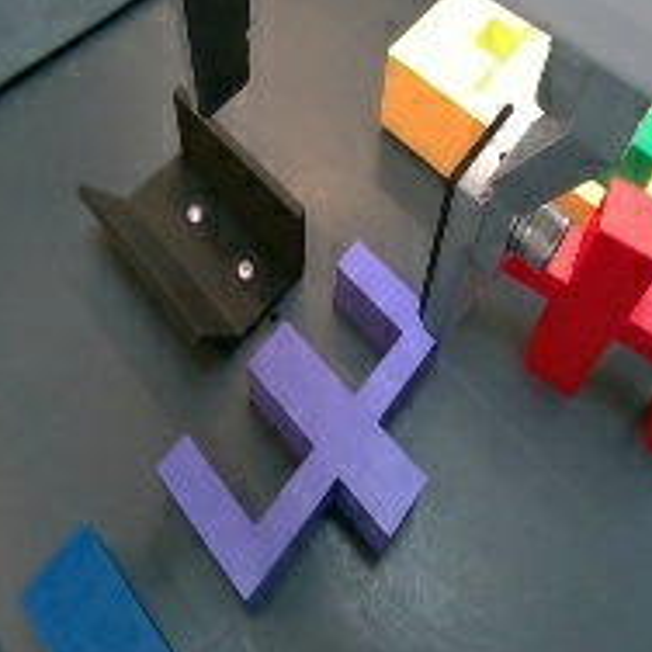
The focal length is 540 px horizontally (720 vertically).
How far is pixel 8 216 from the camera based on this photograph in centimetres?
36.5

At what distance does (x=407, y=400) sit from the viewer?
0.327m

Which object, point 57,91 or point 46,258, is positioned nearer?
point 46,258

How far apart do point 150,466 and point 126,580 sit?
58 mm

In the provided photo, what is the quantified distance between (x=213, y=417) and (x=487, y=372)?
0.548 ft

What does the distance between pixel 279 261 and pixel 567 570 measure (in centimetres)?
21.2

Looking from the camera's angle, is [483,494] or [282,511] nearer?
[282,511]

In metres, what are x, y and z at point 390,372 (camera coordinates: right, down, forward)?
(0.035, 0.019, 0.300)

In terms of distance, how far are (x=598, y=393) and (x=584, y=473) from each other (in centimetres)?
4.2

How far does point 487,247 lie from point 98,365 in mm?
272

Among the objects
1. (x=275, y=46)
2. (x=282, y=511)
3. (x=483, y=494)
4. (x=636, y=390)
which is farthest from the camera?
(x=275, y=46)

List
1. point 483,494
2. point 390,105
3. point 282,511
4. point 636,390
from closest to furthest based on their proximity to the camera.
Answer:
point 282,511 < point 483,494 < point 636,390 < point 390,105

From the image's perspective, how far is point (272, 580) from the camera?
0.883 feet

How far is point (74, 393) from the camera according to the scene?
0.315 metres

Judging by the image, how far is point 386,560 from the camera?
11.38 inches

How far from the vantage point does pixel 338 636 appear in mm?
273

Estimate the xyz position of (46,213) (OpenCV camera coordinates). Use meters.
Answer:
(-0.198, -0.060, 0.369)

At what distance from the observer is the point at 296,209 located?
319mm

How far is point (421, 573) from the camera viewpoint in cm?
28.8

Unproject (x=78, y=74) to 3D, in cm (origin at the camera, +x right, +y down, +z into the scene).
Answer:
(-20.5, -15.6, 42.8)

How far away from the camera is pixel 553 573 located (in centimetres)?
29.2

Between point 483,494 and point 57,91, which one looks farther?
point 57,91

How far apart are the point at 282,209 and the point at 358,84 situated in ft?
0.518
